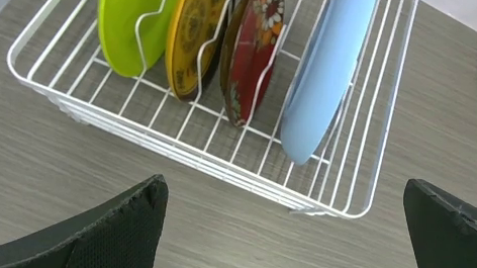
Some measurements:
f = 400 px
If the blue plate seen at [320, 84] were pushed a little toward the right edge of the frame, would it get farther from the centre?
(1) no
(2) yes
(2) yes
Would panning the wrist camera slightly right bring the blue plate seen at [320, 84] nearer the image centre?
(1) no
(2) yes
(2) yes
